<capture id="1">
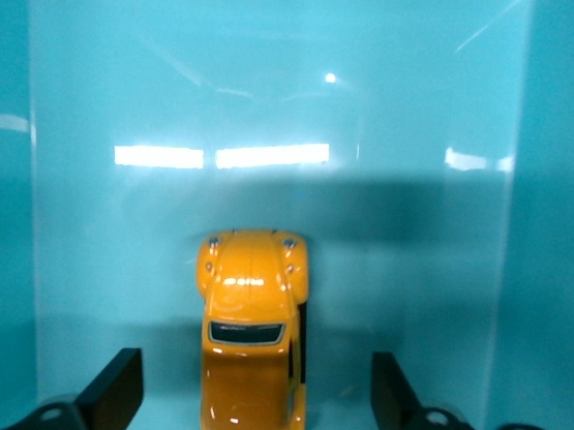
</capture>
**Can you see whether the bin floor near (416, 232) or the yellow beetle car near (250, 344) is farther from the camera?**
The bin floor.

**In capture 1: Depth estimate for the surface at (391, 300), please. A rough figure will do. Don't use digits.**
Nineteen centimetres.

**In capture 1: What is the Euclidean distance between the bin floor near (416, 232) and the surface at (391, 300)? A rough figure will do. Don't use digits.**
Three centimetres.

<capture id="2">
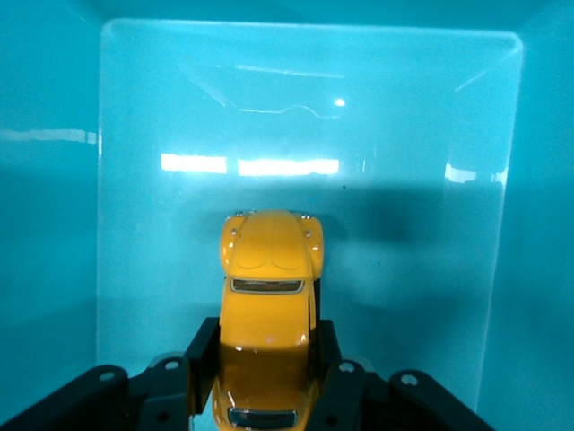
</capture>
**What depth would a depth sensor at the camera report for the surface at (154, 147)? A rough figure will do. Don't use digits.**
Nineteen centimetres.

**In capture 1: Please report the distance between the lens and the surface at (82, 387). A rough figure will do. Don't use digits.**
Twenty centimetres.

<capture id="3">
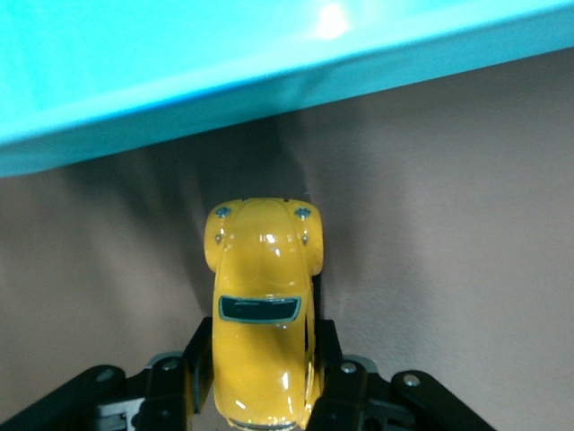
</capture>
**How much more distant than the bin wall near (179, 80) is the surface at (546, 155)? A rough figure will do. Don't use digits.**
Five centimetres.

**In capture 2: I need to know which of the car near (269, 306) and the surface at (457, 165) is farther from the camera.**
The surface at (457, 165).

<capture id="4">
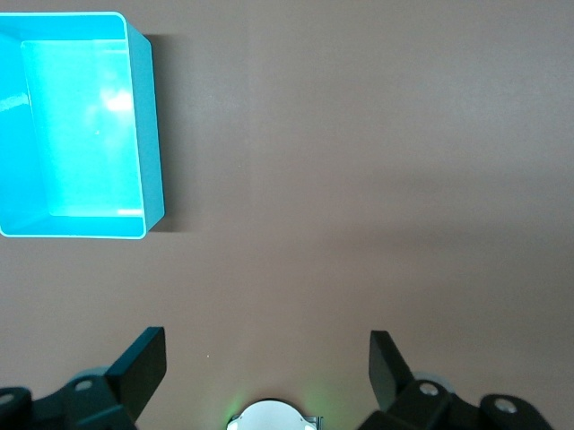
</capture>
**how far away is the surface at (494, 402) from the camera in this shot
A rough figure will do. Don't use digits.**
Ten centimetres.

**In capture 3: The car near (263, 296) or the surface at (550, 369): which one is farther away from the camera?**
The surface at (550, 369).

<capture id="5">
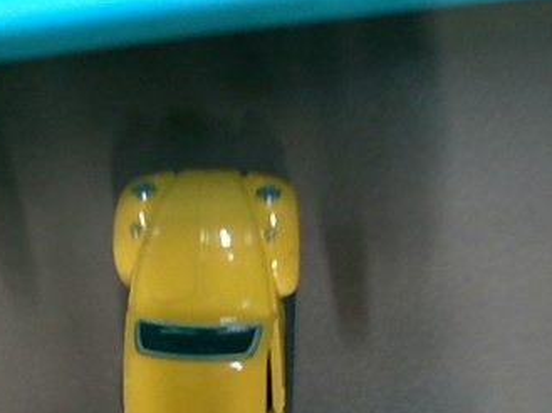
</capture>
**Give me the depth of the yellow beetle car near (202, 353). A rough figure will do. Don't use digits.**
Sixteen centimetres.

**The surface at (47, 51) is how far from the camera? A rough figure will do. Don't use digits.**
Seventeen centimetres.

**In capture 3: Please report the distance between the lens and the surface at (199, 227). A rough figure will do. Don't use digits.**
Seventeen centimetres.

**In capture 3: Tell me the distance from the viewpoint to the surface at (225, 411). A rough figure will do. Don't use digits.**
Fourteen centimetres.

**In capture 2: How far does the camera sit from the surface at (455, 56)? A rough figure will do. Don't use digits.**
Eighteen centimetres.

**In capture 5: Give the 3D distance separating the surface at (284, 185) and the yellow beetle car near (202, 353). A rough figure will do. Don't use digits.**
Five centimetres.

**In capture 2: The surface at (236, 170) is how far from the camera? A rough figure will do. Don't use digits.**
Nineteen centimetres.

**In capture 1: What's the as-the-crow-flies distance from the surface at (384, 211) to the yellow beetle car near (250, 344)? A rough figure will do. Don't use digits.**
Eight centimetres.

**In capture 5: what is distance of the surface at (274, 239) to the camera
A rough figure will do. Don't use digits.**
Seventeen centimetres.

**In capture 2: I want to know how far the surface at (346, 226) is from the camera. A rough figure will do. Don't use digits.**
Nineteen centimetres.

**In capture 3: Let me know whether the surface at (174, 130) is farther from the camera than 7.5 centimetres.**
Yes.

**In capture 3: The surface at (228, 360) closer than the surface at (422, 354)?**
Yes.

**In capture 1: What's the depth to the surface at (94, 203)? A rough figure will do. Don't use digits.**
Nineteen centimetres.

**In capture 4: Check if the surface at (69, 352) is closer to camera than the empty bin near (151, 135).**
No.

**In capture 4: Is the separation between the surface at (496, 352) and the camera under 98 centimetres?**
Yes.

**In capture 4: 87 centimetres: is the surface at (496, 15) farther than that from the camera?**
No.

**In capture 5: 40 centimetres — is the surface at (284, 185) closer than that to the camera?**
Yes.

